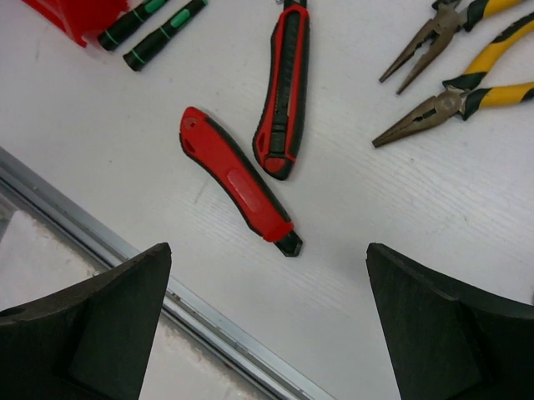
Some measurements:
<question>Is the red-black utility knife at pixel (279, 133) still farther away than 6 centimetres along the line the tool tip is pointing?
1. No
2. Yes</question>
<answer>2</answer>
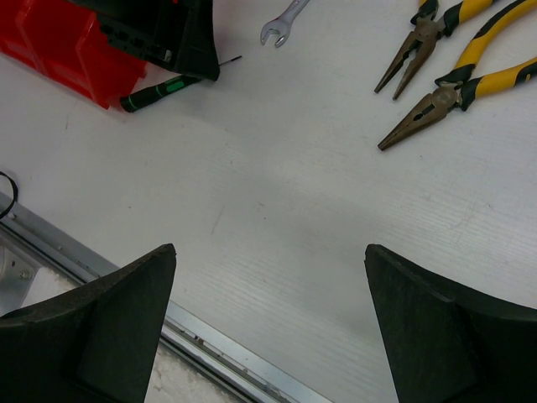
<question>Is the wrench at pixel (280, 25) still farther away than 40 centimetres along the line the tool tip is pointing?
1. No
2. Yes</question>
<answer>1</answer>
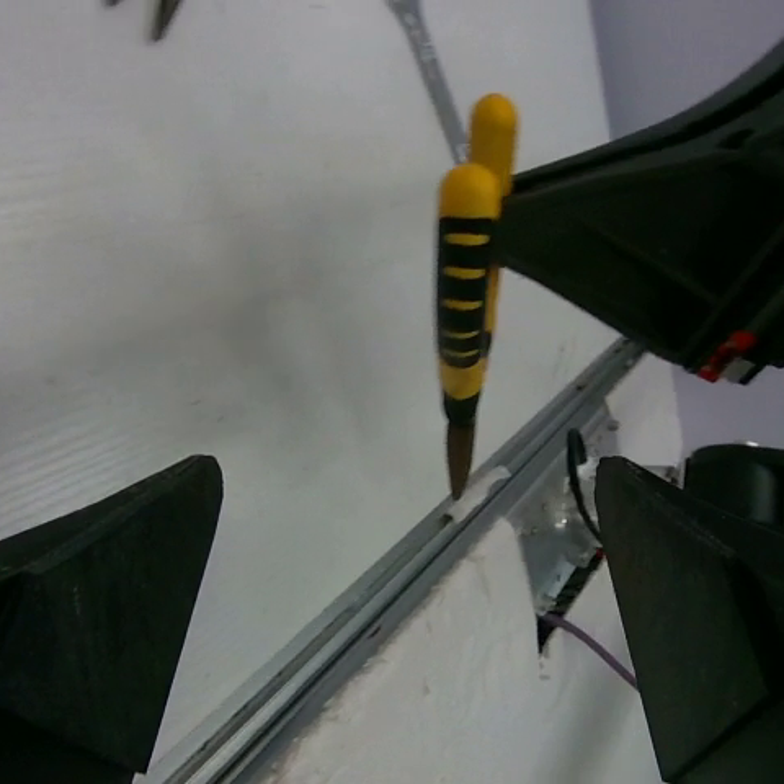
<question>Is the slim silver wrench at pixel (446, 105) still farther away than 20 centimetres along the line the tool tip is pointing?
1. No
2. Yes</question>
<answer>2</answer>
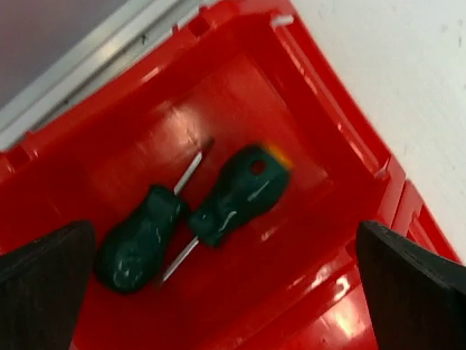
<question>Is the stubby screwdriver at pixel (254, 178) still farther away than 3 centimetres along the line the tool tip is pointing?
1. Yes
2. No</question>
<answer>1</answer>
